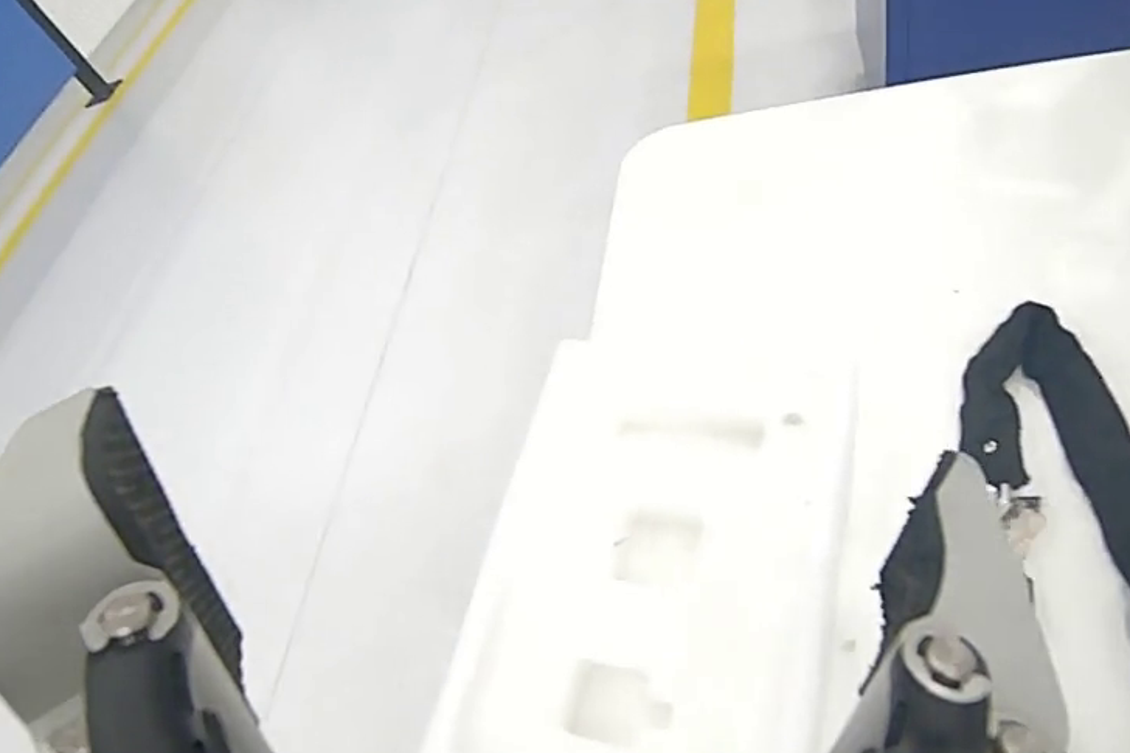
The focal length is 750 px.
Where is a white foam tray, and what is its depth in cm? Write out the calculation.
Pixel: (632, 691)
Edge pixels: (476, 585), (831, 625)
Span in the image = √((831 - 476)² + (625 - 585)²) = 357 px
Actual span ≈ 20.9 cm
Depth = focal length × actual span / span in the image = 750 × 20.9 / 357 = 43.9 cm
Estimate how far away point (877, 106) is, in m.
0.62
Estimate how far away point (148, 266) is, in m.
2.18
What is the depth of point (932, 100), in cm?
59.9
